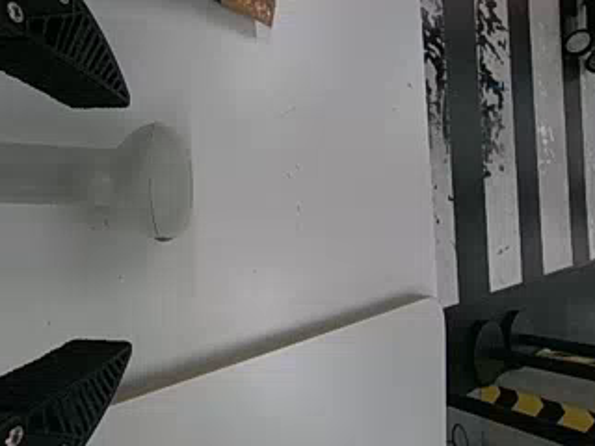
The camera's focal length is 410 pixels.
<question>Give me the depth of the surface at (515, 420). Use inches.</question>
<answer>48.2 in</answer>
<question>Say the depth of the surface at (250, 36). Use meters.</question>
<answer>0.336 m</answer>
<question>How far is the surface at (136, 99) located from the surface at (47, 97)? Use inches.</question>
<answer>2.2 in</answer>
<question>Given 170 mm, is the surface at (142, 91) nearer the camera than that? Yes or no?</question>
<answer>no</answer>
